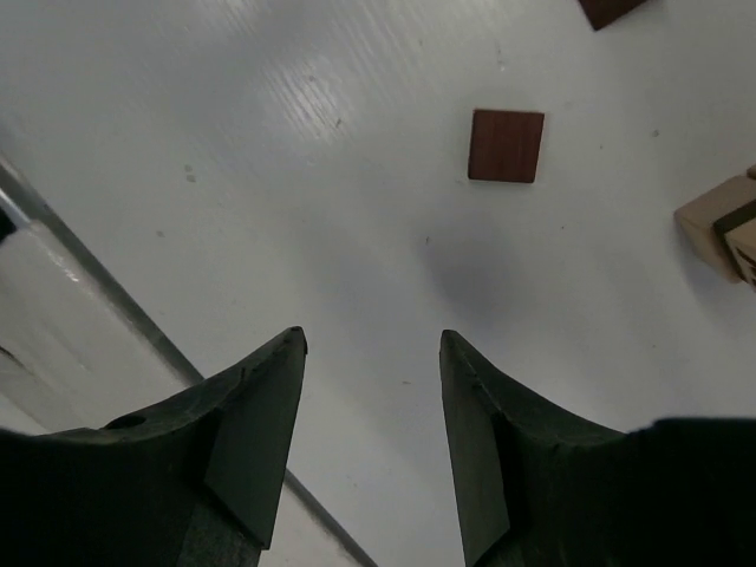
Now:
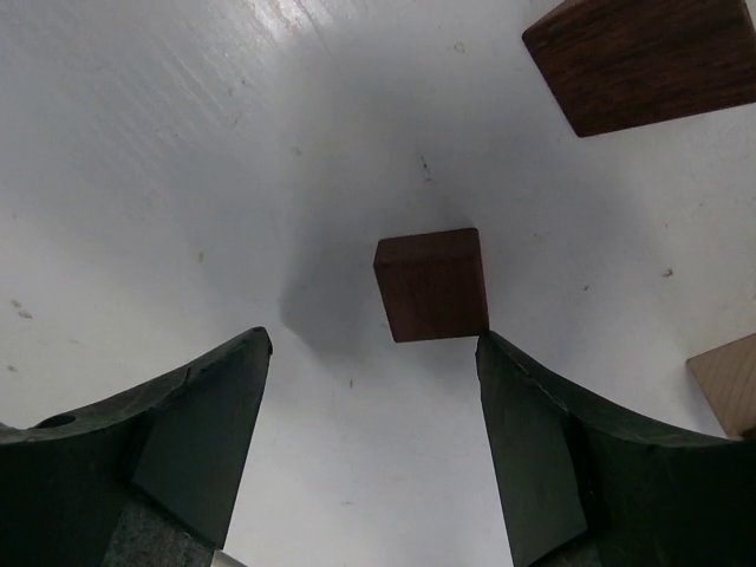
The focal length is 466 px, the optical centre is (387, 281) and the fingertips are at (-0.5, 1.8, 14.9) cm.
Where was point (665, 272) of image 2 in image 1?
[653, 133]
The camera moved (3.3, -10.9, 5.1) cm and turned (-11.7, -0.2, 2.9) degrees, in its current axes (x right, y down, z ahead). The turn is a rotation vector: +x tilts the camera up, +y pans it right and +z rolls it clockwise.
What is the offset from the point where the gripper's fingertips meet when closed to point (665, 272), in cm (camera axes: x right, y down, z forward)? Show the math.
Same point in image 1: (653, 133)
Lens distortion: small
Corrected for the turn = (653, 133) rotated by (11.7, 0.2, -2.9) degrees = (670, 4)
Parallax in y = 4 − 272 = -268 px
Pixels from centre = 4 − 281 = -277 px
Depth = (focal length × move down − pixels from centre × move ahead) ÷ parallax = (466 × (-10.9) − (-277) × 5.1) ÷ (-268) = (-5079.4 − (-1412.7)) ÷ (-268) = -3666.7 ÷ (-268) = 13.7 cm
Right of the camera = (x − centre x) × depth ÷ focal length = (665 − 387) × 13.7 ÷ 466 = 8.2 cm
Down from the camera = (y − centre y) × depth ÷ focal length = (272 − 281) × 13.7 ÷ 466 = -0.3 cm
From the fingertips = (right, down, depth) − fingertips = (8.2, -0.3, 13.7) − (-0.5, 1.8, 14.9) = (8.7, -2.1, -1.2) cm
Would closing now pinch that exact spot? no
